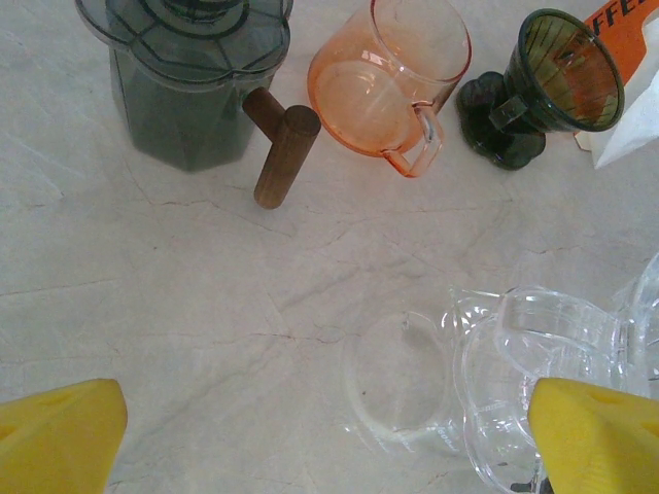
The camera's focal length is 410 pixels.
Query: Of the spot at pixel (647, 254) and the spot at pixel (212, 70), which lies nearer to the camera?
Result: spot at pixel (212, 70)
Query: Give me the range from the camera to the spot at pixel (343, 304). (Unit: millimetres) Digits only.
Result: 278
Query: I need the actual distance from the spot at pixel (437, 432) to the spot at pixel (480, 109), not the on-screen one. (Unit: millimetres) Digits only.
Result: 261
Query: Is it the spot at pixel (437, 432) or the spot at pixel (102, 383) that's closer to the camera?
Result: spot at pixel (102, 383)
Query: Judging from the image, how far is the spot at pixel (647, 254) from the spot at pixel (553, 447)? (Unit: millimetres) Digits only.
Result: 431
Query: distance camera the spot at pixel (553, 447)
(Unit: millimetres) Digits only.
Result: 85
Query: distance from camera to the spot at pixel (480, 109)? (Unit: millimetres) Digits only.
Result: 344
